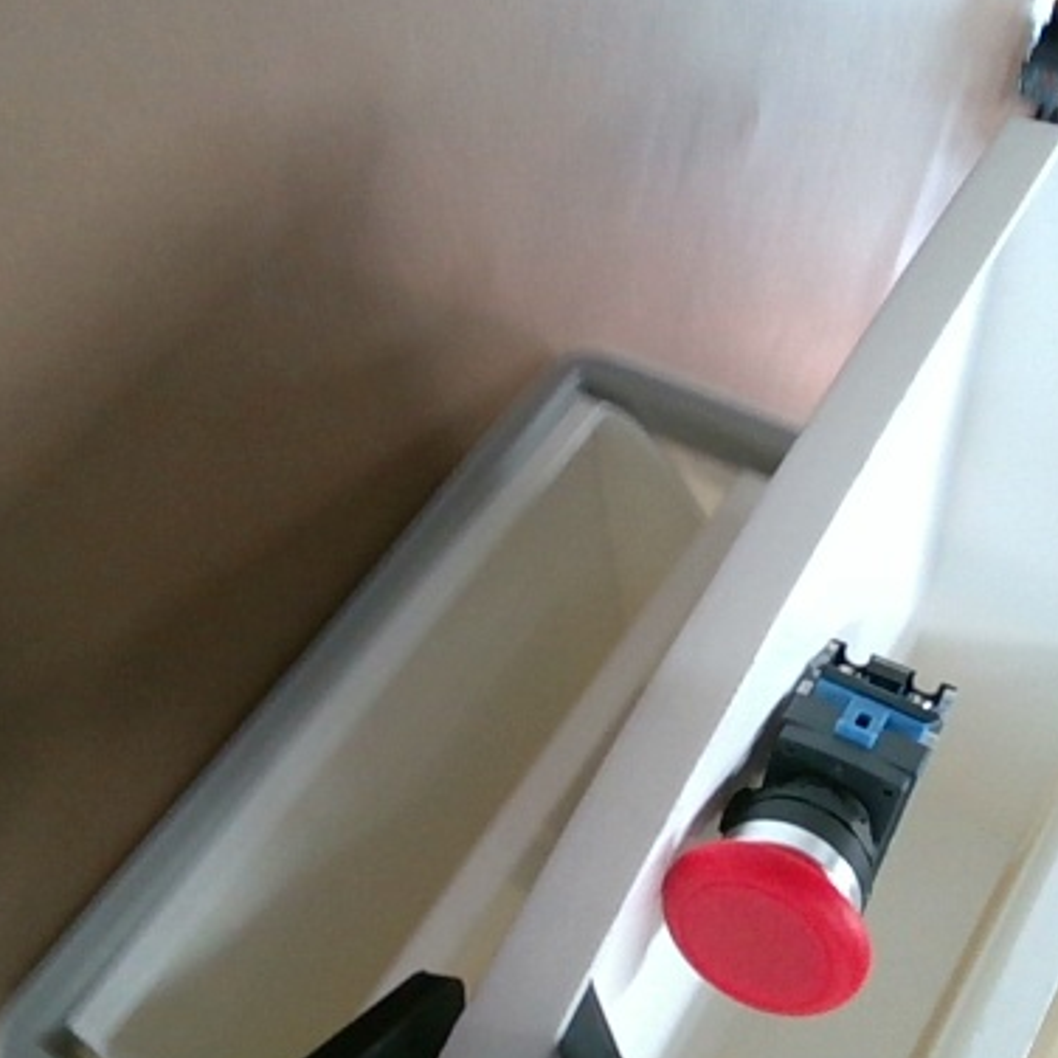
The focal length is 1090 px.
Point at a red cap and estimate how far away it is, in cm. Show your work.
Pixel: (761, 921)
Edge pixels: (689, 849), (842, 1002)
Apparent size = √((842 − 689)² + (1002 − 849)²) = 216 px
True size ≈ 3.8 cm
Depth = focal length × true size / apparent size = 1090 × 3.8 / 216 = 19.2 cm
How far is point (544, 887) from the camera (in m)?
0.143
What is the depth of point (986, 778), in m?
0.347
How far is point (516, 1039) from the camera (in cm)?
13.3
